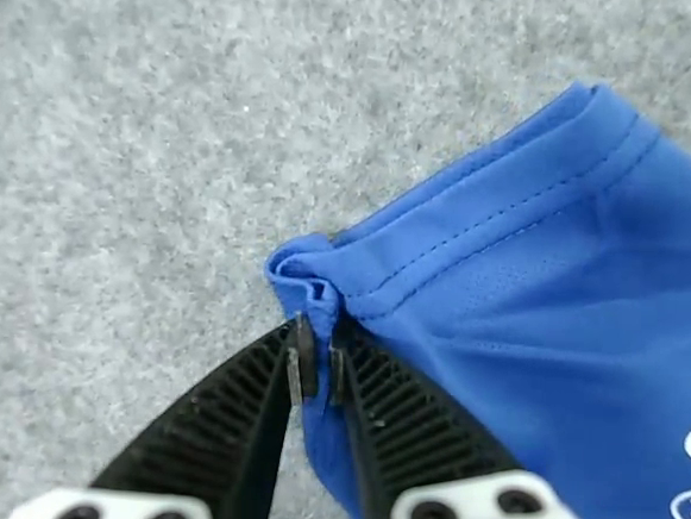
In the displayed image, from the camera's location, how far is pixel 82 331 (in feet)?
0.410

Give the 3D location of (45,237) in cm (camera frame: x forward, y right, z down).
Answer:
(12.1, -6.7, -0.5)

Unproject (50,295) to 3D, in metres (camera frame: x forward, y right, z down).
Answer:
(0.123, -0.067, 0.008)

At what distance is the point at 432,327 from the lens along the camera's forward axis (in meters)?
0.127

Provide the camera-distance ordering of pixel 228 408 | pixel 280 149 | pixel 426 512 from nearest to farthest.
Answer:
pixel 426 512
pixel 228 408
pixel 280 149

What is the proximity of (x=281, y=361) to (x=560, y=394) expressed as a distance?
2.65 inches

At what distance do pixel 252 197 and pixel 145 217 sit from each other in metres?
0.024

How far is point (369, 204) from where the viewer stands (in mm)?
125

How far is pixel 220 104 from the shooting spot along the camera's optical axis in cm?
12.0

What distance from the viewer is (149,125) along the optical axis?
0.119m

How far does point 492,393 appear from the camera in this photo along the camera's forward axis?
13.0 centimetres

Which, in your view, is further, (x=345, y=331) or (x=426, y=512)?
(x=345, y=331)

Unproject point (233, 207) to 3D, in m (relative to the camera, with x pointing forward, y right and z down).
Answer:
(0.123, -0.026, -0.012)

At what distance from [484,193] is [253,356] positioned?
0.062 m

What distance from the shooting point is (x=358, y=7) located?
0.389 ft

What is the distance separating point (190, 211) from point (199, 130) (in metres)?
0.018

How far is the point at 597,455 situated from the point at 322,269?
79 mm

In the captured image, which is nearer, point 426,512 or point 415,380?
point 426,512

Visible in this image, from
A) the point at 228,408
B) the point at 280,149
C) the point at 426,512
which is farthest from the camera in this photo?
the point at 280,149

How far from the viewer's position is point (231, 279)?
4.95 inches

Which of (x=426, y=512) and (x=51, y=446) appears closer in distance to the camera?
(x=426, y=512)

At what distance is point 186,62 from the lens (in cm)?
11.8

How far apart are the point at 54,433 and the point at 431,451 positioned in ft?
0.301
